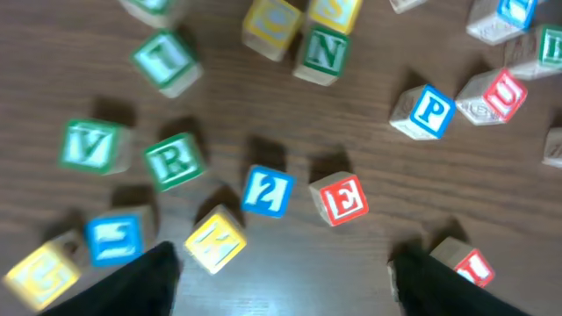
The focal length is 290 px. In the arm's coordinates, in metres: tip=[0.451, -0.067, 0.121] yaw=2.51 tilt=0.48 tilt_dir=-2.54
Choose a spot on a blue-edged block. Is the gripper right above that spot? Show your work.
Blue-edged block: at (270, 183)
Spot straight below the gripper: (256, 207)
Offset right in the image ≈ 0.008 m
Offset up in the image ≈ 0.016 m
Image right, in the arm's axes = (cos(yaw), sin(yaw)) = (cos(2.51), sin(2.51)) = (-0.807, 0.590)
Image up, in the arm's axes = (-sin(yaw), cos(yaw)) = (-0.590, -0.807)
Move = offset right · image right + offset up · image up = 0.008 · (-0.807, 0.590) + 0.016 · (-0.590, -0.807) = (-0.016, -0.008) m
Target = tip + move = (0.451, -0.067) + (-0.016, -0.008) = (0.435, -0.075) m
Distance to move = √((-0.016)² + (-0.008)²) = 0.018 m
Lined up (within 0.02 m)? 0.018 < 0.02, so yes
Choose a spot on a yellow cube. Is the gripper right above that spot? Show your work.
Yellow cube: at (44, 276)
Spot straight below the gripper: (256, 207)
Offset right in the image ≈ -0.131 m
Offset up in the image ≈ -0.041 m
Image right, in the arm's axes = (cos(yaw), sin(yaw)) = (cos(2.51), sin(2.51)) = (-0.807, 0.590)
Image up, in the arm's axes = (-sin(yaw), cos(yaw)) = (-0.590, -0.807)
Move = offset right · image right + offset up · image up = -0.131 · (-0.807, 0.590) + (-0.041) · (-0.590, -0.807) = (0.130, -0.044) m
Target = tip + move = (0.451, -0.067) + (0.130, -0.044) = (0.581, -0.111) m
Distance to move = √(0.130² + (-0.044)²) = 0.137 m
Lined up (within 0.02 m)? 0.137 ≥ 0.02, so no
